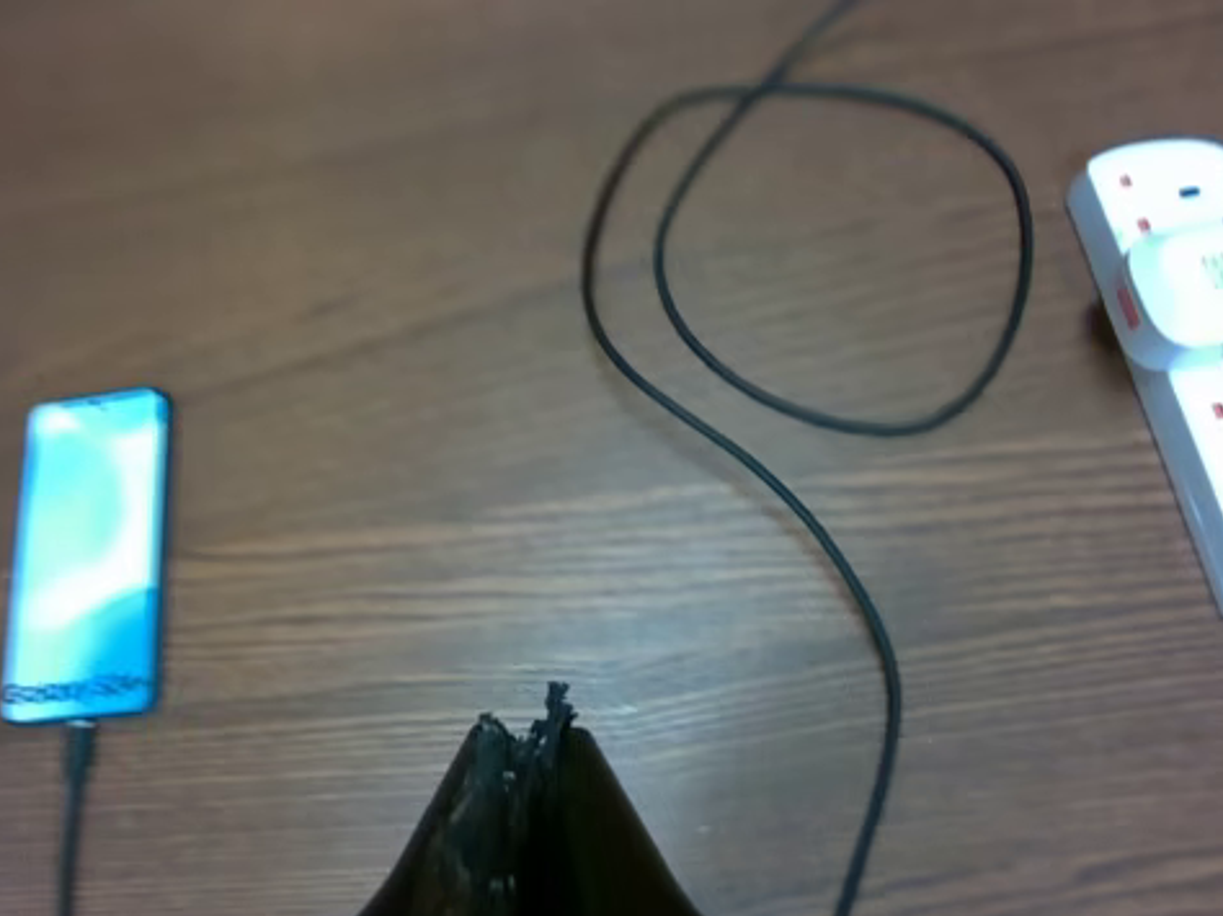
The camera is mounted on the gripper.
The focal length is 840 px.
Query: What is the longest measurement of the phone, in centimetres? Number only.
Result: 15.8
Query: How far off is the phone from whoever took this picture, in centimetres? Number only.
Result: 38.6
